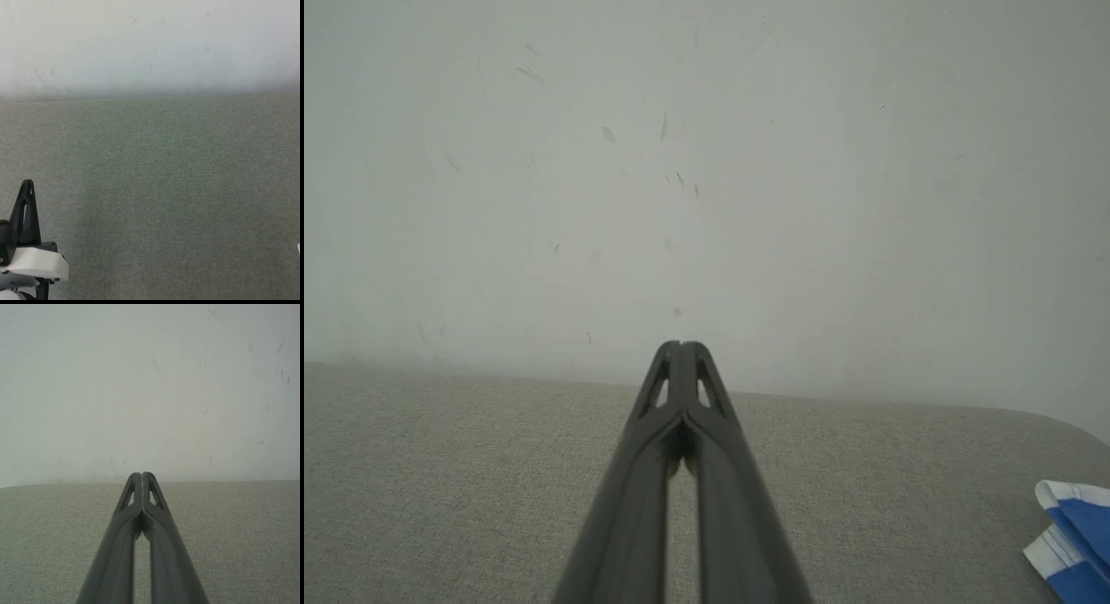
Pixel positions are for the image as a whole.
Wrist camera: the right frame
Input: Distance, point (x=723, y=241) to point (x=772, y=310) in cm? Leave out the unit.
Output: 10.2
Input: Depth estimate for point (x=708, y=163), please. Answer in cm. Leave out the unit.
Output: 45.9
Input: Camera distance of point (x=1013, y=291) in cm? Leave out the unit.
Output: 46.2
